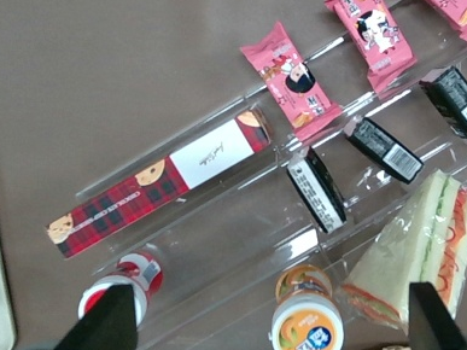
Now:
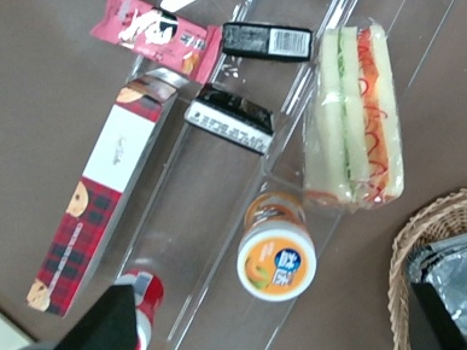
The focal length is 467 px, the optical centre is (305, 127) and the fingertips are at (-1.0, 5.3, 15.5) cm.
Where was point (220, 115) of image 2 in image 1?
[315, 182]
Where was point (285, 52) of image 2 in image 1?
[395, 167]
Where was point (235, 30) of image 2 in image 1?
[370, 128]
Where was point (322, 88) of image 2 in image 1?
[419, 217]
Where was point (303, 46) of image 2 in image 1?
[411, 171]
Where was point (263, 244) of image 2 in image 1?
[310, 313]
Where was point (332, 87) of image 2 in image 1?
[428, 221]
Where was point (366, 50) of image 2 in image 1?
[460, 206]
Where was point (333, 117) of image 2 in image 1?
[420, 247]
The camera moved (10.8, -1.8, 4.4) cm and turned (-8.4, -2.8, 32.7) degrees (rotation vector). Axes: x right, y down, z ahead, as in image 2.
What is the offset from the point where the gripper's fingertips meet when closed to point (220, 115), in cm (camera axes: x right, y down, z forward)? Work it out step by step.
Same point in image 1: (315, 182)
Lens distortion: small
Without the rotation = (315, 182) rotated by (8.4, 2.8, -32.7) degrees = (346, 97)
Disparity in x = 346 - 220 = 126 px
Pixels from centre = 346 - 305 = 41 px
Depth = (focal length * move right - pixels from centre * move ahead) / disparity = (467 * 10.8 - 41 * 4.4) / 126 = (5043.6 - 180.4) / 126 = 4863.2 / 126 = 38.6 cm
Right of the camera = (x - centre x) * depth / focal length = (220 - 305) * 38.6 / 467 = -7.0 cm
Down from the camera = (y - centre y) * depth / focal length = (115 - 127) * 38.6 / 467 = -1.0 cm
From the fingertips = (right, down, depth) - fingertips = (-7.0, -1.0, 38.6) - (-1.0, 5.3, 15.5) = (-6.0, -6.3, 23.1) cm
Would closing now pinch that exact spot? no
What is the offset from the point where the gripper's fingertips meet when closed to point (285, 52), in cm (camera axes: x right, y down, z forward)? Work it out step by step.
Same point in image 1: (395, 167)
Lens distortion: small
Without the rotation = (395, 167) rotated by (8.4, 2.8, -32.7) degrees = (407, 40)
Disparity in x = 407 - 285 = 122 px
Pixels from centre = 407 - 305 = 102 px
Depth = (focal length * move right - pixels from centre * move ahead) / disparity = (467 * 10.8 - 102 * 4.4) / 122 = (5043.6 - 448.8) / 122 = 4594.8 / 122 = 37.7 cm
Right of the camera = (x - centre x) * depth / focal length = (285 - 305) * 37.7 / 467 = -1.6 cm
Down from the camera = (y - centre y) * depth / focal length = (52 - 127) * 37.7 / 467 = -6.1 cm
From the fingertips = (right, down, depth) - fingertips = (-1.6, -6.1, 37.7) - (-1.0, 5.3, 15.5) = (-0.6, -11.4, 22.2) cm
Would closing now pinch that exact spot? no
